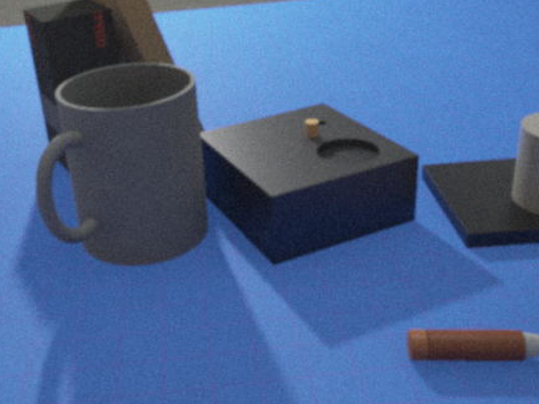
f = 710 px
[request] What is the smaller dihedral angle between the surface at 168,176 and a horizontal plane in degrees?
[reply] 90
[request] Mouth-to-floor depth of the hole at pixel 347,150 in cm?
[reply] 0.5
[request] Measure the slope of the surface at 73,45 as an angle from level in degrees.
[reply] 90
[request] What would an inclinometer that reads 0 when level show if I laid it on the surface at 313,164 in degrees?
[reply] 1
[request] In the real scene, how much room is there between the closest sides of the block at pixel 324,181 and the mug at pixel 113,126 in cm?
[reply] 1.2
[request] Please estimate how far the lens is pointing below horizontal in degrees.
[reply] 29
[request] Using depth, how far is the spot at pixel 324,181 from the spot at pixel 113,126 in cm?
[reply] 13.4
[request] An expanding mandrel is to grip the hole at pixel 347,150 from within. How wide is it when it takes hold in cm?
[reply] 4.2
